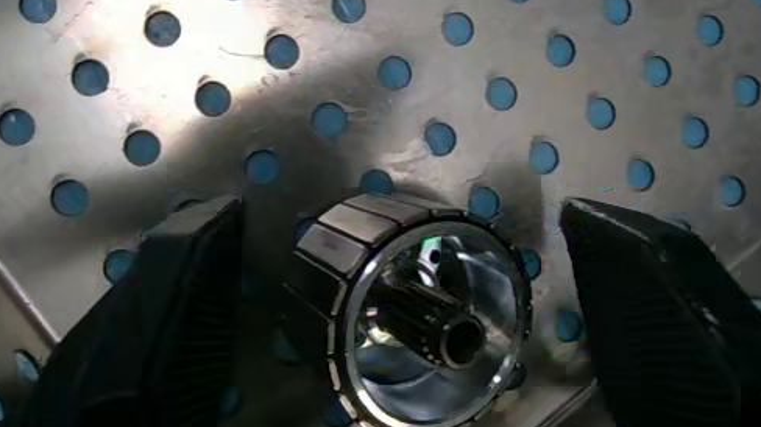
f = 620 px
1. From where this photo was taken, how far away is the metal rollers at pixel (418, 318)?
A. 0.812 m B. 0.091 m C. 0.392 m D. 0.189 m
B
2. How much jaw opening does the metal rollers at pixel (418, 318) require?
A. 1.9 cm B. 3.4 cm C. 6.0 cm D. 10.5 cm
B
